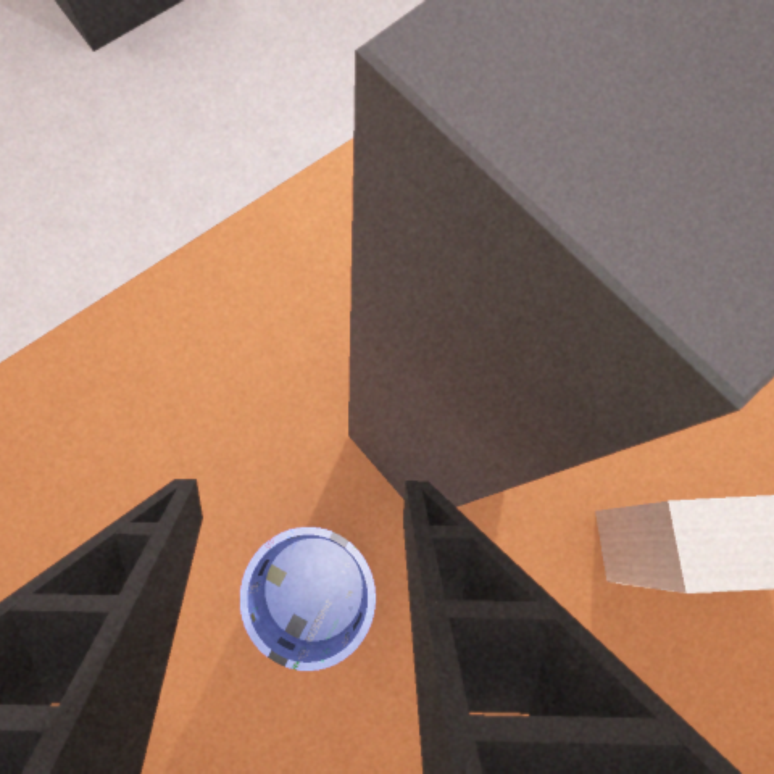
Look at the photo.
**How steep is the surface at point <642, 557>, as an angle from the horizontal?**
90°

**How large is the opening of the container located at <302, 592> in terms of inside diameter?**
2 inches

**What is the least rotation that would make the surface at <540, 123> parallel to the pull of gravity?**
90°

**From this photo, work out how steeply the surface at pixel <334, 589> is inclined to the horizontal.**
0°

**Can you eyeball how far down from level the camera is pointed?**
74°

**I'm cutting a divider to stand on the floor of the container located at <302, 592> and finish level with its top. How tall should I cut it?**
2 inches

